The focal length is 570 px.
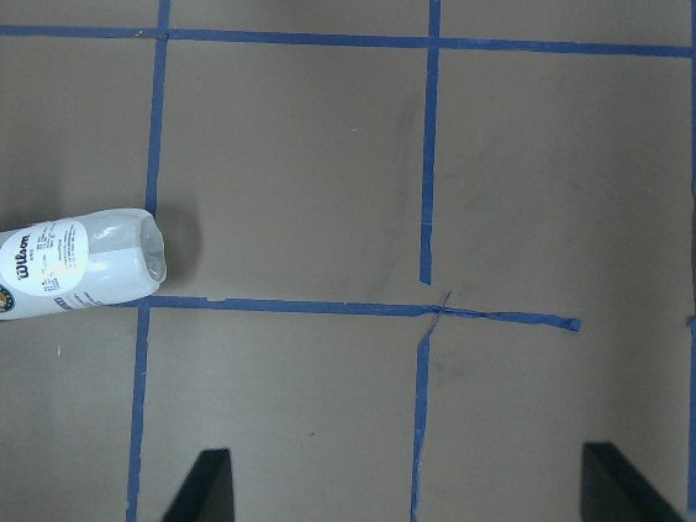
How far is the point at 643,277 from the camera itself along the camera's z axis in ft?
1.628

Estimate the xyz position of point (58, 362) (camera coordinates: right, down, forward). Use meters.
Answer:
(-0.251, 0.088, 0.503)

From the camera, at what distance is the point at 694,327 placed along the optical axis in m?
0.494

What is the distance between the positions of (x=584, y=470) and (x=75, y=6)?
0.553m

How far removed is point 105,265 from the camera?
0.434m

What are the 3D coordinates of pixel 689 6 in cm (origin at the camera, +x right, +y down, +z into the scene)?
(30.6, -22.8, 50.3)

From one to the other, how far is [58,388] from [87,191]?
0.172 metres

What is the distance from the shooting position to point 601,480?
133mm

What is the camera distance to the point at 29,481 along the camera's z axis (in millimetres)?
500

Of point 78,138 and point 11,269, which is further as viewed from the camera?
point 78,138

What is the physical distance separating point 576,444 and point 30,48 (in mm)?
594

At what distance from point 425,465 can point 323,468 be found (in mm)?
87

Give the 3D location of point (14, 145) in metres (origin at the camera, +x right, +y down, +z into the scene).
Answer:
(-0.295, -0.103, 0.510)

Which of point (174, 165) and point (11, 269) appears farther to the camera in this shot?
point (174, 165)

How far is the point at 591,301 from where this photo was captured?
49.6 centimetres

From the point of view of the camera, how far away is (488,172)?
50.2cm

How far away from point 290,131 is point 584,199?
0.265 meters

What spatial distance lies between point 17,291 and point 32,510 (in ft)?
0.667

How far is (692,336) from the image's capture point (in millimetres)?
494

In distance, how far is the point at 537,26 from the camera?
1.655 ft
